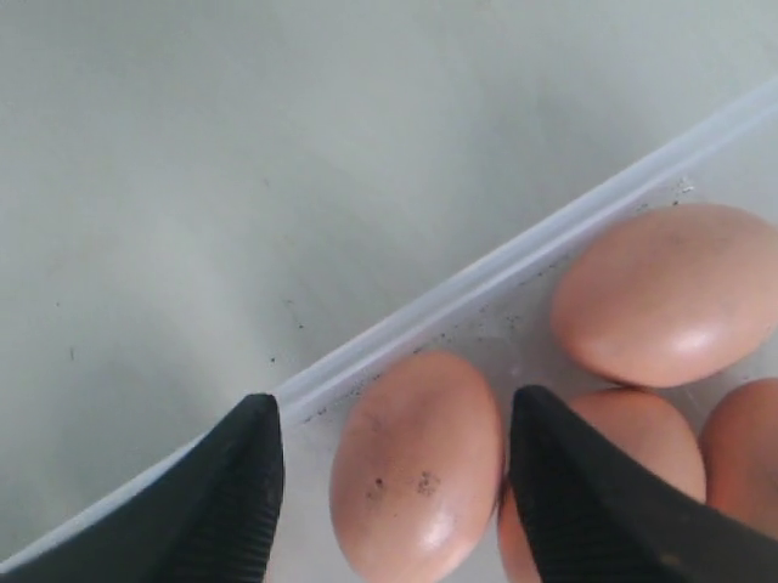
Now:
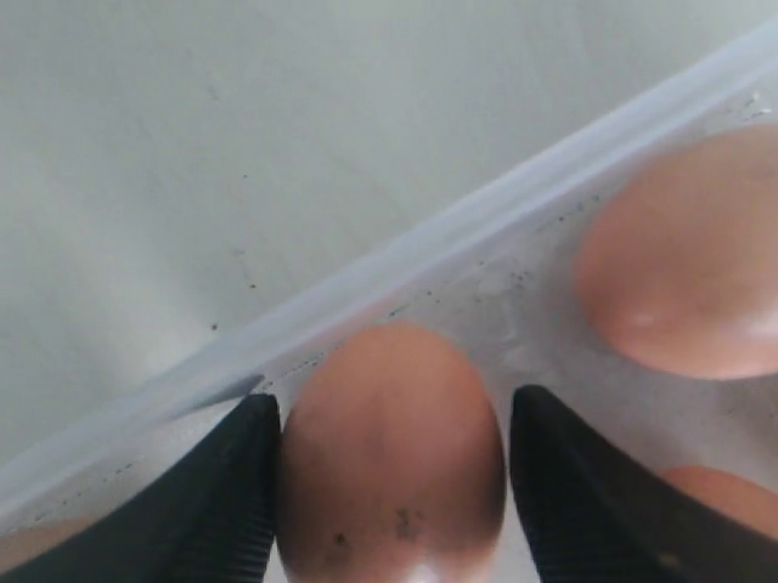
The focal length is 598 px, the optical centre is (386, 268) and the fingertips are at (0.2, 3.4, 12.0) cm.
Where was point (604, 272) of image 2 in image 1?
[568, 312]
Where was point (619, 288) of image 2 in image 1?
[583, 324]
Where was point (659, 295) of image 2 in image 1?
[611, 328]
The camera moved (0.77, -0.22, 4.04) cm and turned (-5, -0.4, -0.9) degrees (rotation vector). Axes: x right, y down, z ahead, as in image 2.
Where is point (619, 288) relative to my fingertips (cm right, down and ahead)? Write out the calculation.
In image 1: (583, 324)
Lens distortion: small
Corrected for the turn = (583, 324) rotated by (5, 0.4, 0.9) degrees = (586, 275)
Parallax in x = 586 - 619 = -33 px
Pixels from centre = 586 - 386 = 200 px
Depth = (focal length * move right - pixels from centre * move ahead) / parallax = (598 * 0.77 - 200 * 4.04) / (-33) = (460.46 - 808) / (-33) = -347.54 / (-33) = 10.5 cm
Right of the camera = (x - centre x) * depth / focal length = (619 - 386) * 10.5 / 598 = 4.1 cm
Down from the camera = (y - centre y) * depth / focal length = (288 - 268) * 10.5 / 598 = 0.4 cm
Offset = (right, down, depth) - fingertips = (4.1, 0.4, 10.5) - (0.2, 3.4, 12.0) = (3.9, -3.0, -1.5) cm
If I closed now, would that point be between the fingertips? no
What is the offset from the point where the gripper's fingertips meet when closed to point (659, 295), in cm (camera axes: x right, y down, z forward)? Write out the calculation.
In image 1: (611, 328)
Lens distortion: small
Corrected for the turn = (611, 328) rotated by (5, 0.4, 0.9) degrees = (614, 279)
Parallax in x = 614 - 659 = -45 px
Pixels from centre = 614 - 386 = 228 px
Depth = (focal length * move right - pixels from centre * move ahead) / parallax = (598 * 0.77 - 228 * 4.04) / (-45) = (460.46 - 921.12) / (-45) = -460.66 / (-45) = 10.2 cm
Right of the camera = (x - centre x) * depth / focal length = (659 - 386) * 10.2 / 598 = 4.7 cm
Down from the camera = (y - centre y) * depth / focal length = (295 - 268) * 10.2 / 598 = 0.5 cm
Offset = (right, down, depth) - fingertips = (4.7, 0.5, 10.2) - (0.2, 3.4, 12.0) = (4.5, -2.9, -1.8) cm
If I closed now, would that point be between the fingertips? no
